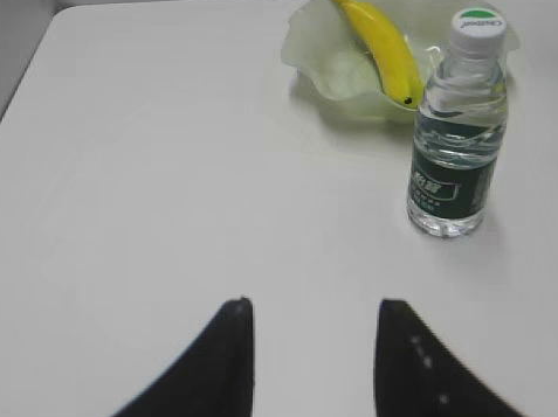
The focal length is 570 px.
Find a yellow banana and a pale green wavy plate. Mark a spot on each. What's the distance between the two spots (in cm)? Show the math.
Yellow banana: pixel (376, 34), depth ≈ 56.3 cm
Pale green wavy plate: pixel (312, 39), depth ≈ 58.6 cm
Gap across the image ≈ 6.1 cm
Depth gap = 58.6 − 56.3 = 2.3 cm
Straight-line distance = √(gap across the image² + depth gap²) = √(6.1² + 2.3²) = 6.5 cm
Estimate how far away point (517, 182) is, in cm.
47.5
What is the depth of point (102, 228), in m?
0.459
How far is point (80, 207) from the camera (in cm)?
47.6
